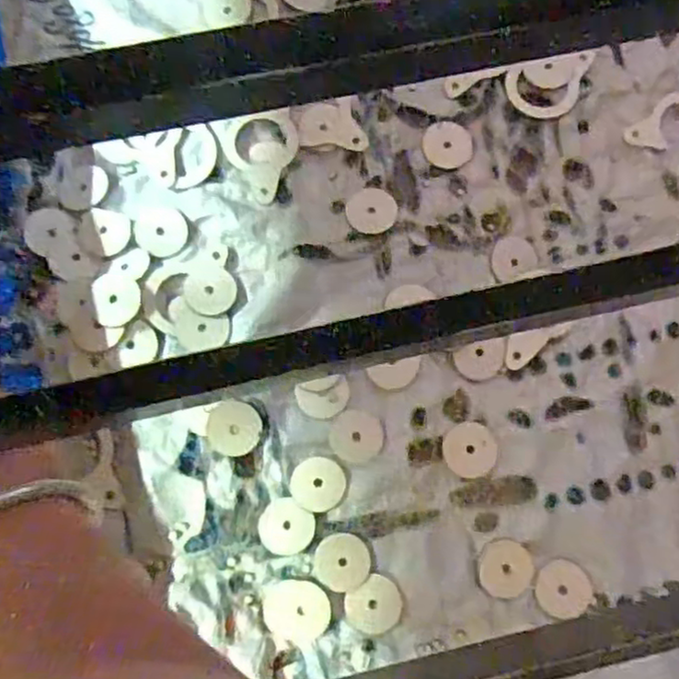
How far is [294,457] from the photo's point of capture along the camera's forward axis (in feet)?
1.338

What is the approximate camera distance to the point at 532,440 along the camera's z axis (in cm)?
40.3

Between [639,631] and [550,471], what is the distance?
0.324ft

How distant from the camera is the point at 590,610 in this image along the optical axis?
0.393 meters

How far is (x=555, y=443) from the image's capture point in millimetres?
403

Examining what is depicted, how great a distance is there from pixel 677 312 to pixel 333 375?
0.213 meters

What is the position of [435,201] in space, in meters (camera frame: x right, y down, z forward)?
(0.061, -0.088, 0.440)

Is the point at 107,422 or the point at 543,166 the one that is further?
the point at 543,166

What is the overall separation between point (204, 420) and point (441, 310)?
158 mm

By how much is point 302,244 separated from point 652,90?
0.249 metres

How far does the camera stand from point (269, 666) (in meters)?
0.385

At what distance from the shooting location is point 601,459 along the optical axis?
15.85 inches

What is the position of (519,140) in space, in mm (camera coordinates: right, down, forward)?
(117, -129, 447)

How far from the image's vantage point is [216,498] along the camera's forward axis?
15.75 inches

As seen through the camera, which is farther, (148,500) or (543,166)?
(543,166)

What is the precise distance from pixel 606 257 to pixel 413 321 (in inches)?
4.99

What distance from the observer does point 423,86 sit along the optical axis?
454 millimetres

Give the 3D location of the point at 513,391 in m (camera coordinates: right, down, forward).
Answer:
(0.104, 0.031, 0.412)

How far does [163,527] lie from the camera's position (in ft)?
1.309

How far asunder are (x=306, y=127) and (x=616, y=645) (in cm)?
36.0
